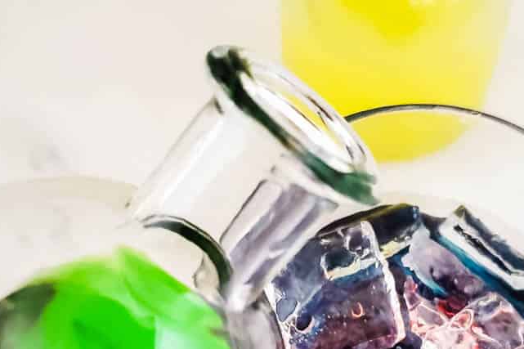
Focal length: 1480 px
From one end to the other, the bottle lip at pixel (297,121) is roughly 0.04 m.
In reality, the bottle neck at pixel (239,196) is 0.03 m wide.
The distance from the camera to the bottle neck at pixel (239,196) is 0.28 m.
